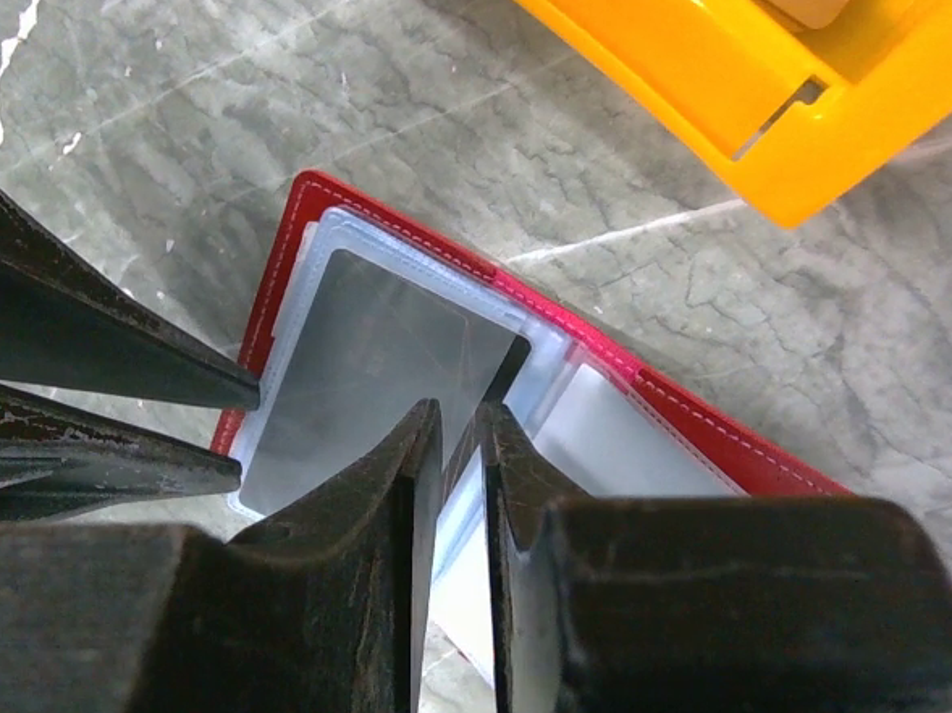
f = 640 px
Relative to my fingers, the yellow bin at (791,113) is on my right.
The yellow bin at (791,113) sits 9.0 cm from the camera.
